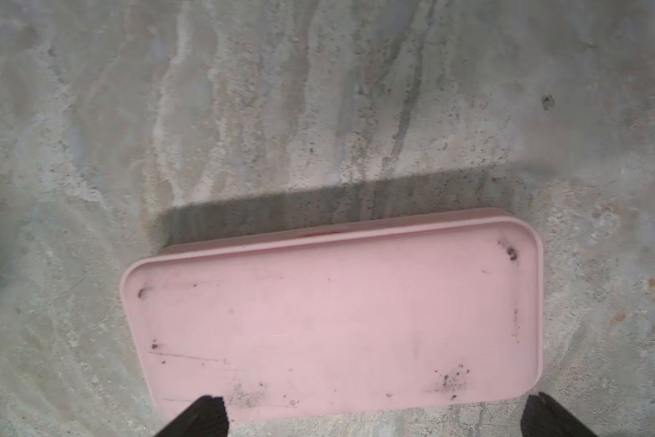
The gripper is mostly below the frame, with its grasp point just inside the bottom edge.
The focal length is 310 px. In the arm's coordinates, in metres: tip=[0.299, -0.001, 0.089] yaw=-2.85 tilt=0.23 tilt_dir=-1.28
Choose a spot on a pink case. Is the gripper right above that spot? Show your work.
Pink case: pixel (334, 315)
Spot straight below the gripper: (365, 322)
Error right in the image: about -0.015 m
Error up in the image: about 0.003 m
Image right, in the arm's axes = (cos(yaw), sin(yaw)) = (cos(-2.85), sin(-2.85)) = (-0.958, -0.287)
Image up, in the arm's axes = (-sin(yaw), cos(yaw)) = (0.287, -0.958)
Move = error right * image right + error up * image up = -0.015 * (-0.958, -0.287) + 0.003 * (0.287, -0.958) = (0.015, 0.001) m
Target = tip + move = (0.299, -0.001) + (0.015, 0.001) = (0.314, 0.000) m
Distance to move = sqrt(0.015^2 + 0.001^2) = 0.015 m
Lined up (within 0.02 m)? 0.015 < 0.02, so yes
